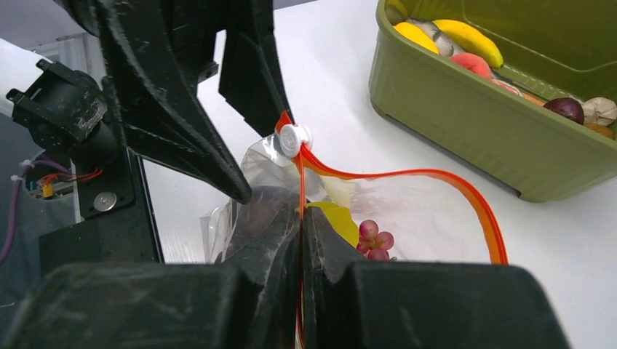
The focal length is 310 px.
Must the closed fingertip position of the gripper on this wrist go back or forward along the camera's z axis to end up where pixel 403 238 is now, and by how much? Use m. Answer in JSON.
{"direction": "forward", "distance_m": 0.274}

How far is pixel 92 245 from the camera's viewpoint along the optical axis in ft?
1.327

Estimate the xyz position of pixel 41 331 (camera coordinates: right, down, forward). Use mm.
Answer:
(-25, 15, 30)

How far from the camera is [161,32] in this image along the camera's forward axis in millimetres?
132

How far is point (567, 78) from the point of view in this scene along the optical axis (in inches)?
20.64

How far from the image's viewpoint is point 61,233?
1.347 feet

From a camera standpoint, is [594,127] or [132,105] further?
[594,127]

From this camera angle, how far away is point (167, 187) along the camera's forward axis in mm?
452

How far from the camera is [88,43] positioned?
58.4 centimetres

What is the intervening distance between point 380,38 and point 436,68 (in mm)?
88

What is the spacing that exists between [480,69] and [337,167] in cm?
23.3

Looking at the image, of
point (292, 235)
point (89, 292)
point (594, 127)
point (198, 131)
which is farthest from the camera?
point (594, 127)

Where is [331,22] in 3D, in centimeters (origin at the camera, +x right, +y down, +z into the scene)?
(5.3, -31.2, 64.6)

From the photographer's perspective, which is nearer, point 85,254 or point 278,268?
point 278,268

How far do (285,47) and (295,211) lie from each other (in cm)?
53.7

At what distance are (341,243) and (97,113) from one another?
400mm

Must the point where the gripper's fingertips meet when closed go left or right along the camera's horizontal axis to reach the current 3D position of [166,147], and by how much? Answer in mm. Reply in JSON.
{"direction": "left", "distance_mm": 78}

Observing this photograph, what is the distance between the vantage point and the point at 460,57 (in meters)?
0.424

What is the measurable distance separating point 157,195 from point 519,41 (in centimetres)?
64.3

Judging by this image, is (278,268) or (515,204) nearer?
(278,268)

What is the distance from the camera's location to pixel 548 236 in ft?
1.428

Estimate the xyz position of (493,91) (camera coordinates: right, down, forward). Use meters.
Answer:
(0.208, -0.091, 0.345)

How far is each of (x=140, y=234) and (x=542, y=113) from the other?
0.500 metres

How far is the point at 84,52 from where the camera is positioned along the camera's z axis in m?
0.572

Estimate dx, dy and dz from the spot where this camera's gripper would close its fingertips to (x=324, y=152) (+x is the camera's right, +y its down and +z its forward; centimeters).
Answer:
(3.1, -5.0, 34.1)

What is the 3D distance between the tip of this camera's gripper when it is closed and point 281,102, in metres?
0.079

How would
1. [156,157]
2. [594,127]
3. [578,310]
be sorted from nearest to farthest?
[156,157], [578,310], [594,127]
